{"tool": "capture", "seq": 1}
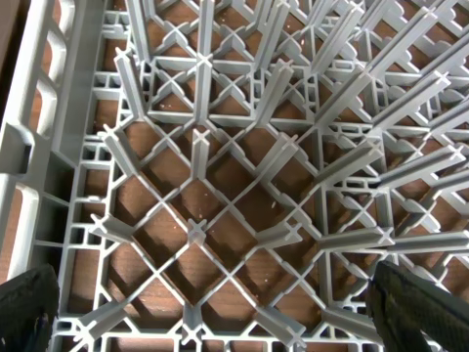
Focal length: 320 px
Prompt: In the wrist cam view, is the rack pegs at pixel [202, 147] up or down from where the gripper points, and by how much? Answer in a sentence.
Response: Move 0.7 centimetres up.

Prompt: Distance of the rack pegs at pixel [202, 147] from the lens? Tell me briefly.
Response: Depth: 19.0 centimetres.

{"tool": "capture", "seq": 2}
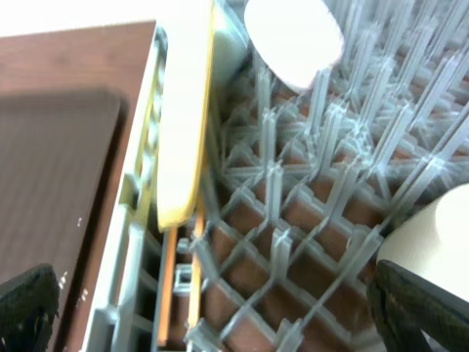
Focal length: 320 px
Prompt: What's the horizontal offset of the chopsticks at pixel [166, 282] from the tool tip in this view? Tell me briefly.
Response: 3.5 centimetres to the left, approximately.

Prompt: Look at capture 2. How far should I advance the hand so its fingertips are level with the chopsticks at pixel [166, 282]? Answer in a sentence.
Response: The chopsticks at pixel [166, 282] are 13.1 centimetres ahead.

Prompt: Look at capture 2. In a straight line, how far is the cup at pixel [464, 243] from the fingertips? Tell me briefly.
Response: About 15.8 centimetres straight-line.

